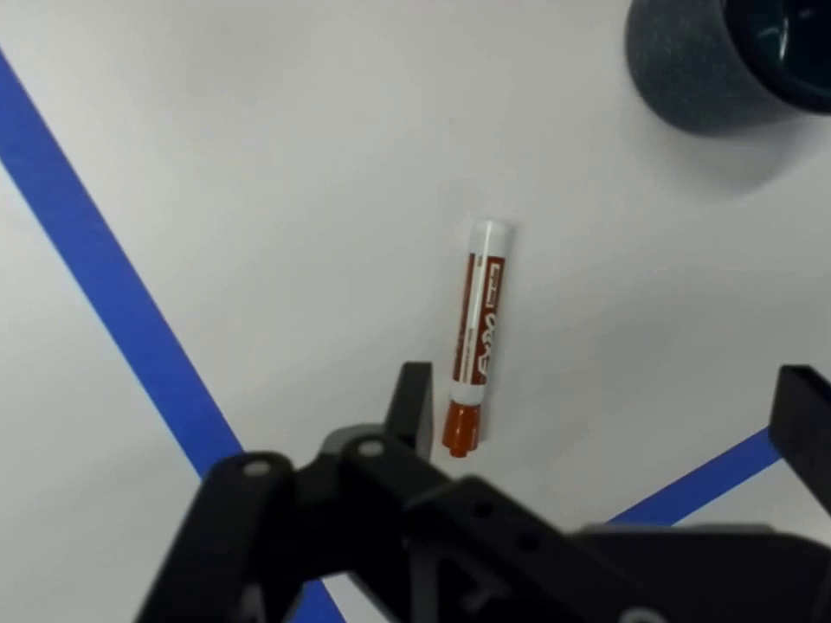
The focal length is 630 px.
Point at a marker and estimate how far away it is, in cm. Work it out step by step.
Position in the image: (477, 337)
Edges: (457, 457), (494, 221)
Size in pixels = sqrt((494 - 457)**2 + (457 - 221)**2) = 239 px
True size ~ 12.1 cm
Depth = focal length * true size / size in pixels = 630 * 12.1 / 239 = 31.9 cm
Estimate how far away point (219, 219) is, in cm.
29.5
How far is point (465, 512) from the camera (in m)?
0.090
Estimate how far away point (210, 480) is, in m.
0.105
